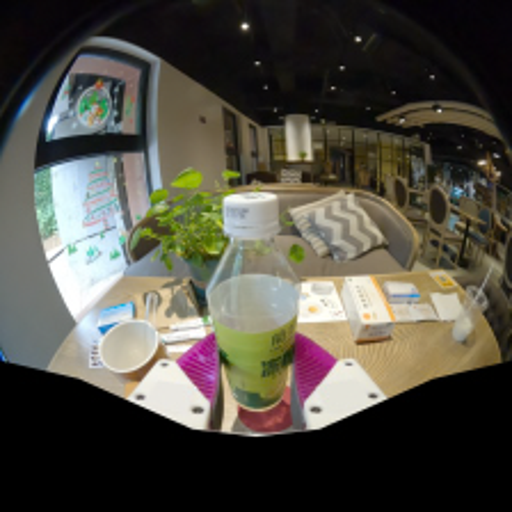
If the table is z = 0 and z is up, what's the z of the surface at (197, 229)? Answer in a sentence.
It's 18.4 cm up.

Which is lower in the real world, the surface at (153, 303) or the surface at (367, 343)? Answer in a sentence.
It's the surface at (367, 343).

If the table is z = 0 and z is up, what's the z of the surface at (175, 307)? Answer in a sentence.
Its height is 1.9 cm.

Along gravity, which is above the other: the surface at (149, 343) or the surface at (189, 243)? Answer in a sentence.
It's the surface at (189, 243).

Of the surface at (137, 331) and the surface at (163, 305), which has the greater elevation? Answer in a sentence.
It's the surface at (137, 331).

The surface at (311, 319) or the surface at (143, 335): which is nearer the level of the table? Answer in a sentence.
The surface at (311, 319) is lower.

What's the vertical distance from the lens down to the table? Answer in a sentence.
It's 28.6 cm up.

